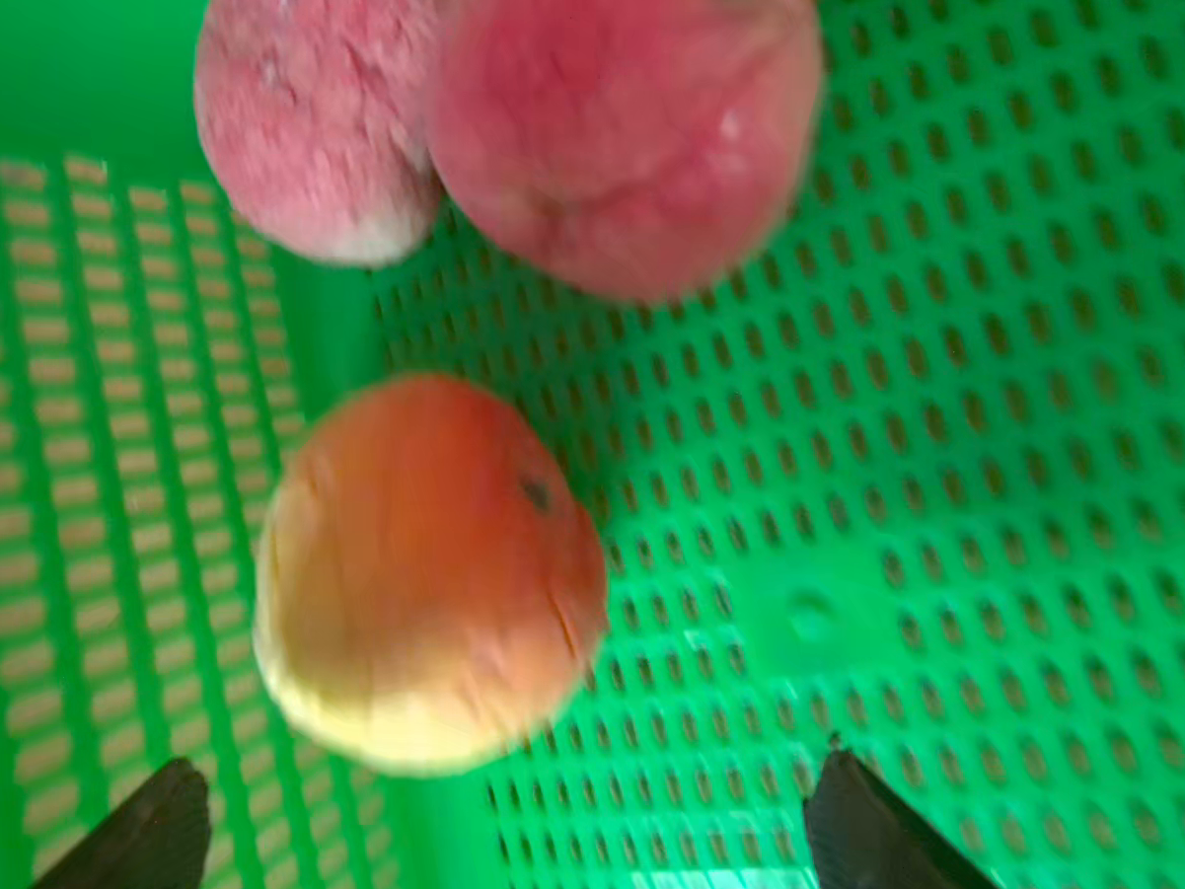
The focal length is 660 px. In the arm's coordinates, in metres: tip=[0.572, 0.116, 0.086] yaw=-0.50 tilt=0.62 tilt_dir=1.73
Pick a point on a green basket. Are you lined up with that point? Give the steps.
Green basket: pixel (1029, 485)
Going straight down, the gripper lands at: (619, 666)
Error right in the picture ~ 0.074 m
Error up in the picture ~ 0.039 m
Picture right, in the arm's axes = (cos(yaw), sin(yaw)) = (cos(-0.50), sin(-0.50)) = (0.878, -0.479)
Picture up, in the arm's axes = (-sin(yaw), cos(yaw)) = (0.479, 0.878)
Move = error right * picture right + error up * picture up = 0.074 * (0.878, -0.479) + 0.039 * (0.479, 0.878) = (0.084, -0.001) m
Target = tip + move = (0.572, 0.116) + (0.084, -0.001) = (0.656, 0.115) m
Length of the move = sqrt(0.084**2 + (-0.001)**2) = 0.084 m
Lined up (within 0.02 m)? 0.084 >= 0.02, so no
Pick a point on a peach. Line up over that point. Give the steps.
Peach: pixel (622, 91)
Going straight down, the gripper lands at: (619, 666)
Error right in the picture ~ 0.015 m
Error up in the picture ~ 0.092 m
Picture right, in the arm's axes = (cos(yaw), sin(yaw)) = (cos(-0.50), sin(-0.50)) = (0.878, -0.479)
Picture up, in the arm's axes = (-sin(yaw), cos(yaw)) = (0.479, 0.878)
Move = error right * picture right + error up * picture up = 0.015 * (0.878, -0.479) + 0.092 * (0.479, 0.878) = (0.057, 0.074) m
Target = tip + move = (0.572, 0.116) + (0.057, 0.074) = (0.629, 0.190) m
Length of the move = sqrt(0.057**2 + 0.074**2) = 0.093 m
Lined up before the move (within 0.02 m)? 0.093 >= 0.02, so no
